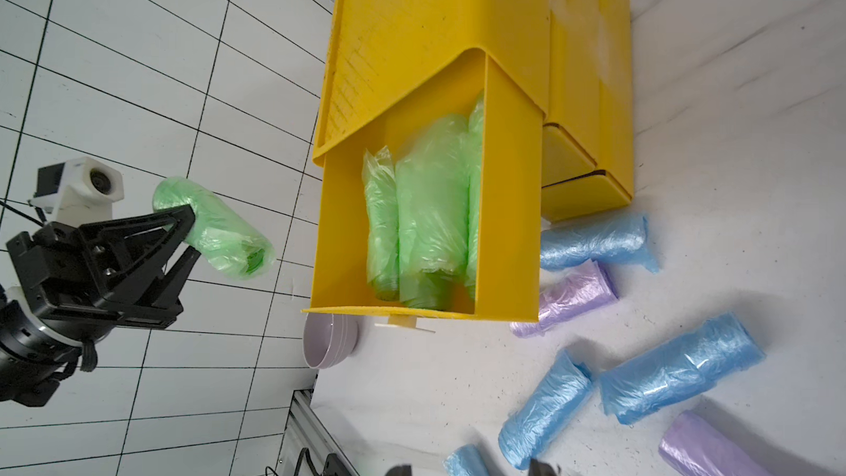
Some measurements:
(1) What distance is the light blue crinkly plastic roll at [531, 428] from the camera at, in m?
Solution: Approx. 0.33 metres
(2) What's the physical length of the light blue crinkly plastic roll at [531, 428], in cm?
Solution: Approx. 11 centimetres
